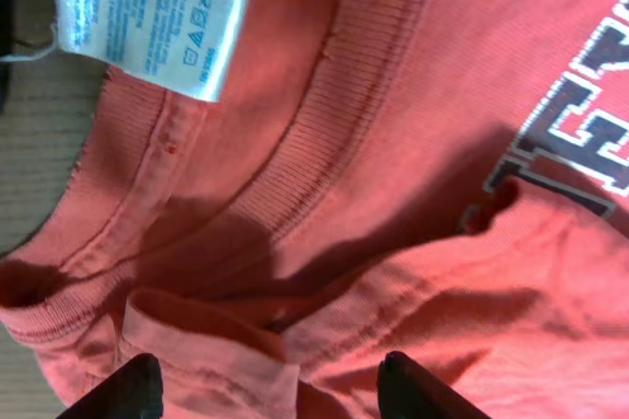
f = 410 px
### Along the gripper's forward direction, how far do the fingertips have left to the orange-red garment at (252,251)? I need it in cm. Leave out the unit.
4

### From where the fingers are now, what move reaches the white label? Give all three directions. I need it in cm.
left 2, up 7 and forward 2

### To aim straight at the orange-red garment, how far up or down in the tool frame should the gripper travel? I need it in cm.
up 1

